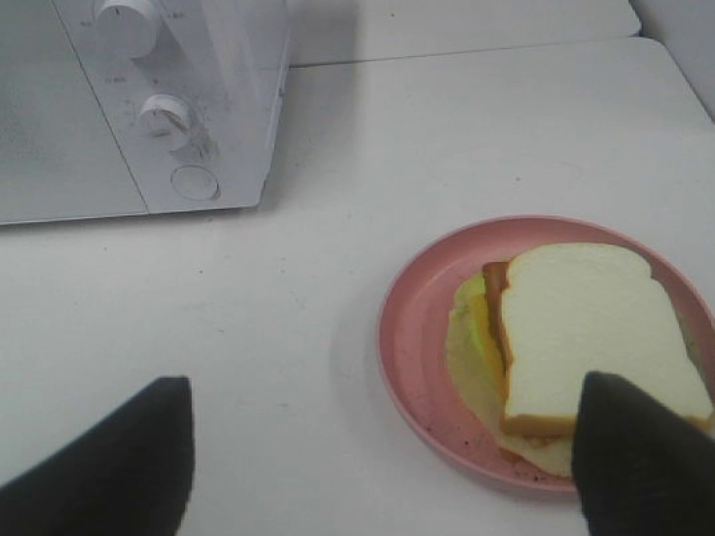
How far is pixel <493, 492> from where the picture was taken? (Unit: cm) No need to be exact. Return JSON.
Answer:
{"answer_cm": 38}
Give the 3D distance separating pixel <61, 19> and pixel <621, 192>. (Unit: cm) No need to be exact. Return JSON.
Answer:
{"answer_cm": 43}
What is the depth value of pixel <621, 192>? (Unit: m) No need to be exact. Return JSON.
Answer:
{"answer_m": 0.54}
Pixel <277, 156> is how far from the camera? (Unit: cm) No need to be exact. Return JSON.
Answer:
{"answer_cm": 62}
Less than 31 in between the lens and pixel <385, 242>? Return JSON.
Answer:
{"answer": true}
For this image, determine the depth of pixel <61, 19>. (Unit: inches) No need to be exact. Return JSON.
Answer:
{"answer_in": 17}
